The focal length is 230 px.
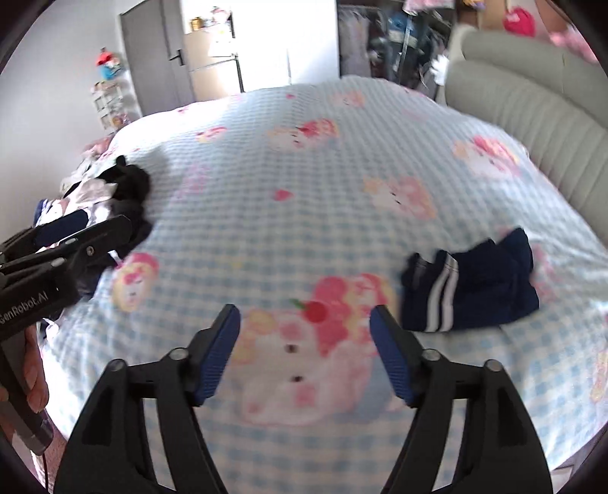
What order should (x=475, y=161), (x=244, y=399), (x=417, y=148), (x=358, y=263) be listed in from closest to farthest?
(x=244, y=399)
(x=358, y=263)
(x=475, y=161)
(x=417, y=148)

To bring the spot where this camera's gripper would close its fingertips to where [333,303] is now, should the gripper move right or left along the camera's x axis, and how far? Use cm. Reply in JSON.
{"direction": "right", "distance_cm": 3.8}

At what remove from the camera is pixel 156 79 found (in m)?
1.877

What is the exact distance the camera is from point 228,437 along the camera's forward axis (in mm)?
185

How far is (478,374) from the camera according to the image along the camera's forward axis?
0.062 metres

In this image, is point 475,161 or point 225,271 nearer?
point 225,271

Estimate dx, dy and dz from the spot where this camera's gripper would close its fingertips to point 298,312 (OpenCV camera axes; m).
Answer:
(-0.006, 0.041, 0.158)

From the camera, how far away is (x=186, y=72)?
6.039 ft

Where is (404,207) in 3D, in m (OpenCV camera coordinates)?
(0.189, -0.080, 0.406)

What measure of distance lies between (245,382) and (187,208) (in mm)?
375

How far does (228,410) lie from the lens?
20.8 centimetres

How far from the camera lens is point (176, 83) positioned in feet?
6.378

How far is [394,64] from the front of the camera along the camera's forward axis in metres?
1.365

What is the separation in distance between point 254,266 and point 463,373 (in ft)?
1.007

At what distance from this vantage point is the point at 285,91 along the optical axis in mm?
824

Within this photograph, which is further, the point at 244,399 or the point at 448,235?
the point at 448,235

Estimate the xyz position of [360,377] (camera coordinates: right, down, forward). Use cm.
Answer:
(6.3, 13.8, 22.4)

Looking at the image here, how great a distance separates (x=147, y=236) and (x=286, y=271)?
310 millimetres

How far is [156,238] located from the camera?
1.318ft

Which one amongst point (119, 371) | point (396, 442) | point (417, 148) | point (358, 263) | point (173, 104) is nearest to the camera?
point (119, 371)

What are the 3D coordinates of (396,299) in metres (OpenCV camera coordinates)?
(0.123, 0.064, 0.287)

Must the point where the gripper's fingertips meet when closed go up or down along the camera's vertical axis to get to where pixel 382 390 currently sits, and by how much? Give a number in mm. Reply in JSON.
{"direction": "down", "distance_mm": 111}

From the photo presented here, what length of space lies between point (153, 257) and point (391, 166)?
0.534 m

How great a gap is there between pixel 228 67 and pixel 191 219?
75.62 inches

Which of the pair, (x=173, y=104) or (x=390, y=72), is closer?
(x=390, y=72)

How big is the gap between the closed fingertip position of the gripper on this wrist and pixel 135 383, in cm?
9.4

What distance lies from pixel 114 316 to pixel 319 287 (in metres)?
0.336
